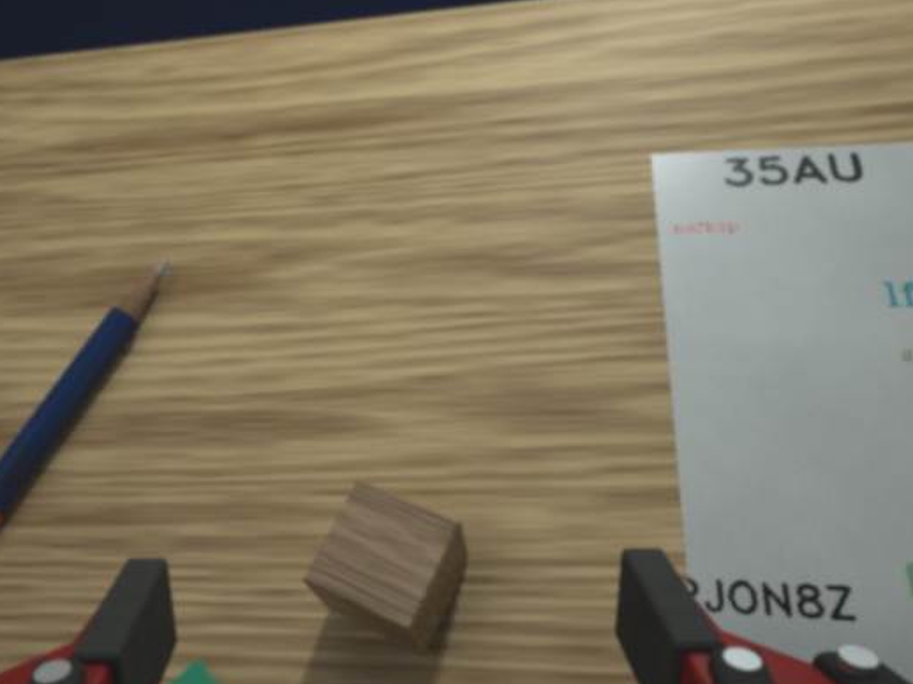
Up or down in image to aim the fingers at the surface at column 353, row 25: up
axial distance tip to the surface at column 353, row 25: 0.222 metres
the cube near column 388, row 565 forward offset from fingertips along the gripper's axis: 0.033 metres
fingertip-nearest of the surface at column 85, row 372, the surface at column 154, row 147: the surface at column 85, row 372
